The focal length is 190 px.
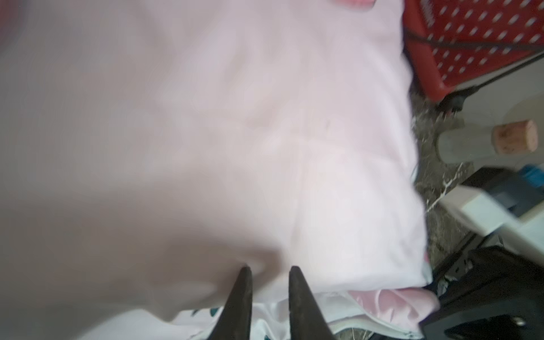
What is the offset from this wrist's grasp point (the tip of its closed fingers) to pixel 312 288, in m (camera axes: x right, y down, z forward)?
(0.025, 0.016, 0.018)

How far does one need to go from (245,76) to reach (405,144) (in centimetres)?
12.5

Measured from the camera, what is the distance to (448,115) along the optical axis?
1.373 ft

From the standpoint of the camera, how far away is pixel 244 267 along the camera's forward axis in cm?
9.1

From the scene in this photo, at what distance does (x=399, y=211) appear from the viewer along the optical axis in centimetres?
13.7

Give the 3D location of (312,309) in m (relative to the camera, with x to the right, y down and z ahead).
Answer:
(0.015, 0.046, 0.067)

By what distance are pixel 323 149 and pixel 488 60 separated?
1.271 feet

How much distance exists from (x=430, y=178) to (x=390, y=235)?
0.336 metres

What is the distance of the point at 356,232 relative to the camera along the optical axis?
0.382 feet

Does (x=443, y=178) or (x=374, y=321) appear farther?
(x=443, y=178)

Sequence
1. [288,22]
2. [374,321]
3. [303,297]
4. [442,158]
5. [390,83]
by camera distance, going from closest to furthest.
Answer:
[303,297] → [288,22] → [390,83] → [374,321] → [442,158]

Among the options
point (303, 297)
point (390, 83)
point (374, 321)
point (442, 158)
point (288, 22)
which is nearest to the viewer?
point (303, 297)

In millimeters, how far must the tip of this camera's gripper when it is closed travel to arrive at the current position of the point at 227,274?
22

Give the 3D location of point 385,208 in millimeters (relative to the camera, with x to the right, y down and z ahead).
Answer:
(77, 25, 127)

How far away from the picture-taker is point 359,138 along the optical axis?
117 mm

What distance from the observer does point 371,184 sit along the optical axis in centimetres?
12.0

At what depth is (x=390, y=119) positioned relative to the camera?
0.434 feet

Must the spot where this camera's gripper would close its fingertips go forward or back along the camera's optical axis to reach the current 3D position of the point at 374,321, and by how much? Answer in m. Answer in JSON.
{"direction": "forward", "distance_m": 0.079}

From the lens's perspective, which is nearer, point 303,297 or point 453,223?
point 303,297

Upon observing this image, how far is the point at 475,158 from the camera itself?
14.04 inches

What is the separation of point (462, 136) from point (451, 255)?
0.730 feet

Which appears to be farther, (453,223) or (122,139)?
(453,223)

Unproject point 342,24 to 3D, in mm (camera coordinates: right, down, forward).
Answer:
(46, -86, 121)

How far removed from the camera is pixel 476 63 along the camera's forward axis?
0.303 metres

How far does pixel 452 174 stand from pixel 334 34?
0.466 metres

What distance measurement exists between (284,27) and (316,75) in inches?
1.13

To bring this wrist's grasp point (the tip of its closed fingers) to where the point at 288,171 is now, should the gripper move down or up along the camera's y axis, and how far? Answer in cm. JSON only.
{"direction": "up", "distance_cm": 4.9}
